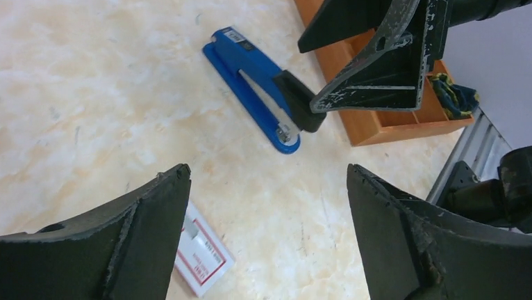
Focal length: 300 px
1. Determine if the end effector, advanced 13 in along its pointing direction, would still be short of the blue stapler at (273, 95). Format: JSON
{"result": false}
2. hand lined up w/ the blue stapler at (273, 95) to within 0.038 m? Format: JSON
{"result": false}
